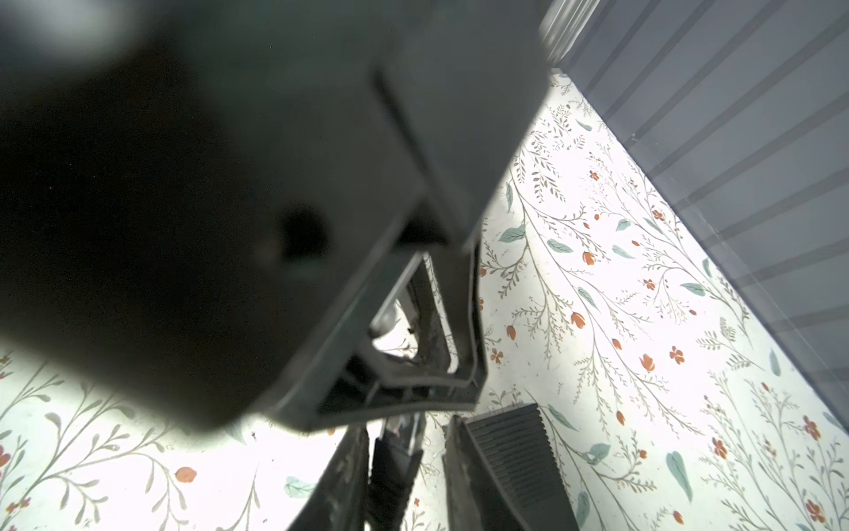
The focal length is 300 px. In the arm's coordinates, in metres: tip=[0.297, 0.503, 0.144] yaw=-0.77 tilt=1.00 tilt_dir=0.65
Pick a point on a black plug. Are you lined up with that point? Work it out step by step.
Black plug: pixel (390, 463)
Spot straight below the gripper: (405, 429)
Gap right in the image ≈ -0.006 m
Gap up in the image ≈ -0.008 m
Image right, in the arm's axes = (cos(yaw), sin(yaw)) = (cos(-0.77), sin(-0.77)) = (0.718, -0.696)
Image up, in the arm's axes = (-sin(yaw), cos(yaw)) = (0.696, 0.718)
Move = gap right * image right + gap up * image up = -0.006 * (0.718, -0.696) + (-0.008) * (0.696, 0.718) = (-0.010, -0.002) m
Target = tip + move = (0.297, 0.503) + (-0.010, -0.002) = (0.287, 0.501) m
Distance to move = sqrt((-0.010)^2 + (-0.002)^2) = 0.010 m
Lined up (within 0.02 m)? 0.010 < 0.02, so yes
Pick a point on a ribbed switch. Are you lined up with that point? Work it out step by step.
Ribbed switch: pixel (514, 459)
Spot straight below the gripper: (405, 429)
Gap right in the image ≈ 0.098 m
Gap up in the image ≈ -0.014 m
Image right, in the arm's axes = (cos(yaw), sin(yaw)) = (cos(-0.77), sin(-0.77)) = (0.718, -0.696)
Image up, in the arm's axes = (-sin(yaw), cos(yaw)) = (0.696, 0.718)
Move = gap right * image right + gap up * image up = 0.098 * (0.718, -0.696) + (-0.014) * (0.696, 0.718) = (0.061, -0.078) m
Target = tip + move = (0.297, 0.503) + (0.061, -0.078) = (0.358, 0.425) m
Distance to move = sqrt(0.061^2 + (-0.078)^2) = 0.099 m
Lined up (within 0.02 m)? 0.099 >= 0.02, so no
